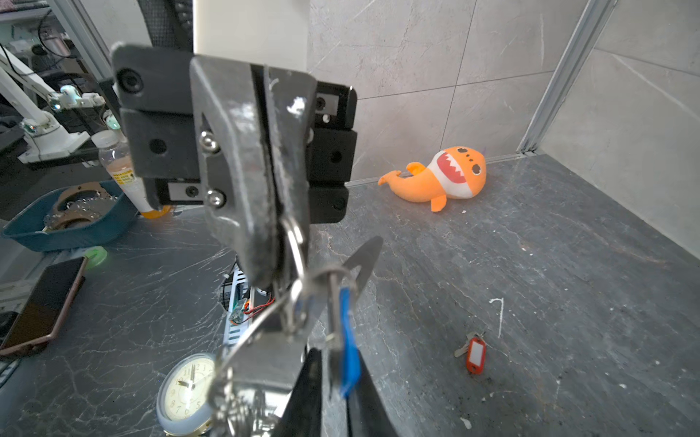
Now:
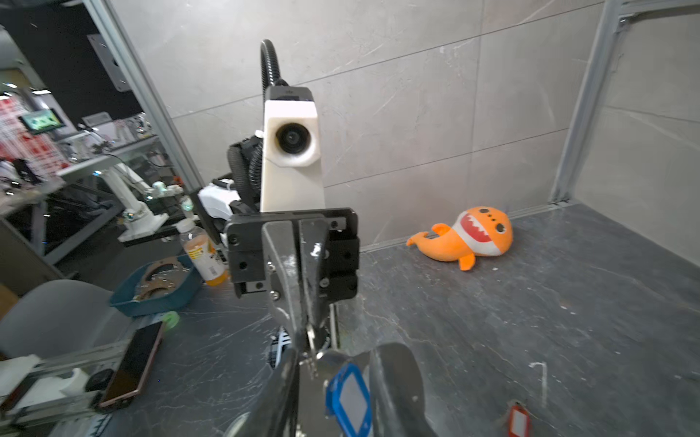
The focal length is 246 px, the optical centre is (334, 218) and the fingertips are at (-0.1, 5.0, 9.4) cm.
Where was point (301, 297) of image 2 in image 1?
[266, 168]
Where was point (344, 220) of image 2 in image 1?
[335, 101]
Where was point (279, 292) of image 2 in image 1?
[223, 189]
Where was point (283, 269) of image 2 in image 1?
[228, 121]
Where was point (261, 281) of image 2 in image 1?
[196, 184]
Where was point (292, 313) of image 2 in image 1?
[244, 195]
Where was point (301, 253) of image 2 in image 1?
[267, 103]
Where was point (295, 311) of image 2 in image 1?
[252, 190]
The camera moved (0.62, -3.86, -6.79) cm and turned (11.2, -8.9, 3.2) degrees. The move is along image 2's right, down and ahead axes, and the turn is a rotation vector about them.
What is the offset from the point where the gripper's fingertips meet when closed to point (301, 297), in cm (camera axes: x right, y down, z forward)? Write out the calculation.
In image 1: (266, 168)
Lens distortion: small, but non-square pixels can throw off triangulation
Depth ≈ 12.6 cm
Right of the camera ≈ -1.7 cm
Down from the camera ≈ 3.8 cm
Offset = (right, down, depth) − fingertips = (-1.7, 3.8, 12.6) − (-0.1, 5.0, 9.4) = (-1.6, -1.2, 3.2) cm
Would the fingertips close on that exact spot? no
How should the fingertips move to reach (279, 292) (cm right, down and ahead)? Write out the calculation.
In image 1: (223, 189)
Lens distortion: small, but non-square pixels can throw off triangulation
Depth ≈ 17.2 cm
Right of the camera ≈ -3.9 cm
Down from the camera ≈ 4.8 cm
Offset = (right, down, depth) − fingertips = (-3.9, 4.8, 17.2) − (-0.1, 5.0, 9.4) = (-3.8, -0.2, 7.8) cm
Would the fingertips close on that exact spot? no
